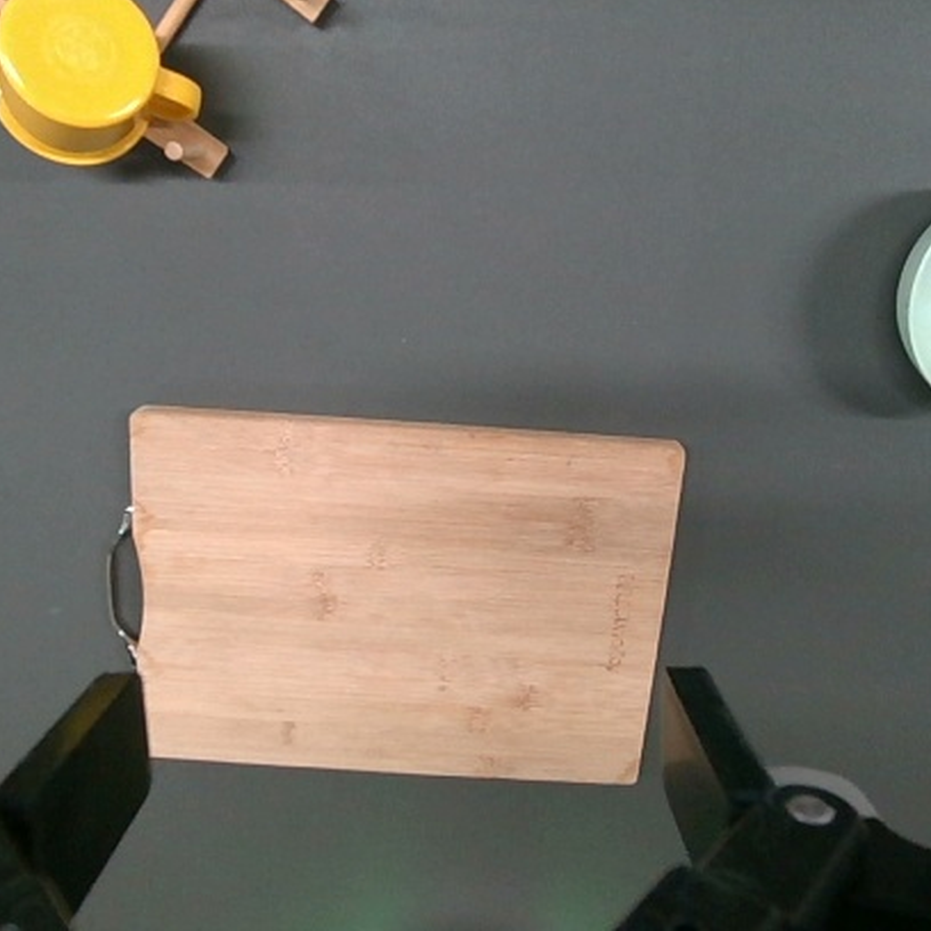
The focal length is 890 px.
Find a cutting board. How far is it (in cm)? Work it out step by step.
Pixel: (377, 594)
Edges: (143, 581), (660, 614)
Span in pixels = √((660 − 143)² + (614 − 581)²) = 518 px
Physical span ≈ 32.5 cm
Distance from the camera = focal length × physical span / span in pixels = 890 × 32.5 / 518 = 55.8 cm
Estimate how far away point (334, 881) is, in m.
0.618
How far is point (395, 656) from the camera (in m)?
0.564
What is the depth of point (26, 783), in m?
0.116
